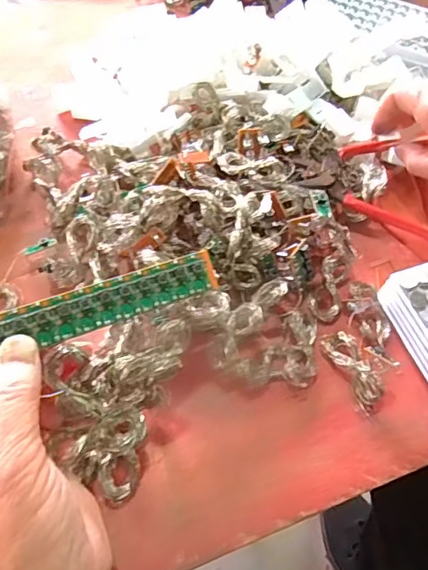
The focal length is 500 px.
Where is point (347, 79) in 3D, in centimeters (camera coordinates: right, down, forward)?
(11.7, -17.9, 42.1)

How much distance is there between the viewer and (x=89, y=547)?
0.220 m

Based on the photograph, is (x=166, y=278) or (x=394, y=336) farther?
(x=394, y=336)

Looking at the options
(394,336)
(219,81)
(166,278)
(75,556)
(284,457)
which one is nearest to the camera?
(75,556)

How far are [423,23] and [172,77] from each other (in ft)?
0.846

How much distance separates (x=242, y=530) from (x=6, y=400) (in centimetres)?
14.3

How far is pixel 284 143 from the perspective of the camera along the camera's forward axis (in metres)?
0.380

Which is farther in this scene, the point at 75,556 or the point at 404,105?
the point at 404,105

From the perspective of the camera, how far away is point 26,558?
200 millimetres

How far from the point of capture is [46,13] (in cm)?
51.7

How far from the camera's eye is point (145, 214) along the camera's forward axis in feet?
0.987

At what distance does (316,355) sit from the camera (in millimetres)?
319

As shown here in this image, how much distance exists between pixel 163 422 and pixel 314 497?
9.4 centimetres

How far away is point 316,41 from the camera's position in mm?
429

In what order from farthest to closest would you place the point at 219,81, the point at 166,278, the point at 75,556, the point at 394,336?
the point at 219,81 → the point at 394,336 → the point at 166,278 → the point at 75,556

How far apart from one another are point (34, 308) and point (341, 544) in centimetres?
64.1

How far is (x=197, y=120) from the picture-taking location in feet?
1.319

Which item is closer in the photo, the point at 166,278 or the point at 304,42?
the point at 166,278

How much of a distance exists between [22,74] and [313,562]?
72.4 centimetres

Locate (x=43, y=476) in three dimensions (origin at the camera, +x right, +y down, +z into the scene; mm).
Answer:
(-66, 74, 209)

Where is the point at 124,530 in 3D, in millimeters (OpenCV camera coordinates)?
(-45, 125, 272)

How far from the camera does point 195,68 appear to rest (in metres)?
0.429

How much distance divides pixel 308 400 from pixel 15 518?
16.9 centimetres
